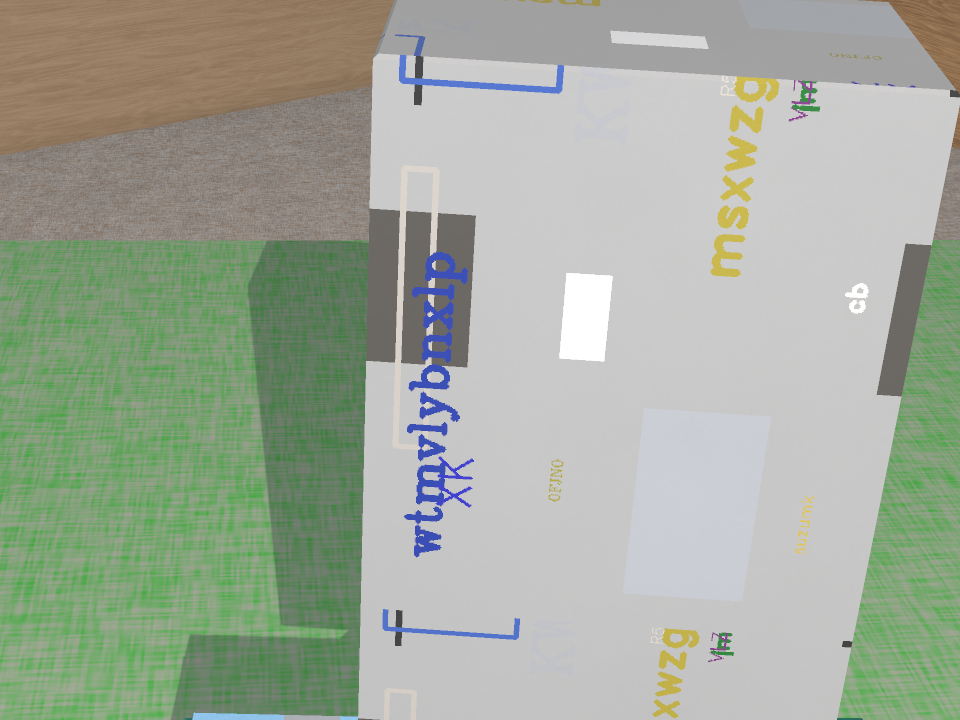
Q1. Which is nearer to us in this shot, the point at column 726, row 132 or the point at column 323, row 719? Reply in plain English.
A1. When the point at column 726, row 132 and the point at column 323, row 719 are compared by distance to the camera, the closer is the point at column 726, row 132.

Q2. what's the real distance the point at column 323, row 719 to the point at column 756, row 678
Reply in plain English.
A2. The point at column 323, row 719 and the point at column 756, row 678 are 17.1 cm apart.

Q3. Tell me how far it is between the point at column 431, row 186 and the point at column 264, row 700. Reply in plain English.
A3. The actual distance between the point at column 431, row 186 and the point at column 264, row 700 is close to 39.9 cm.

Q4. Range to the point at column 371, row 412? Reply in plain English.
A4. The depth of the point at column 371, row 412 is 29.5 cm.

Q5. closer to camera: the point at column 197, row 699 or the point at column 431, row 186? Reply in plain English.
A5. From the camera's viewpoint, the closer of the point at column 197, row 699 and the point at column 431, row 186 is the point at column 431, row 186.

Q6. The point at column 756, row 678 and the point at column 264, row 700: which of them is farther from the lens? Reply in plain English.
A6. Given the point at column 756, row 678 and the point at column 264, row 700, the farther one from the lens is the point at column 264, row 700.

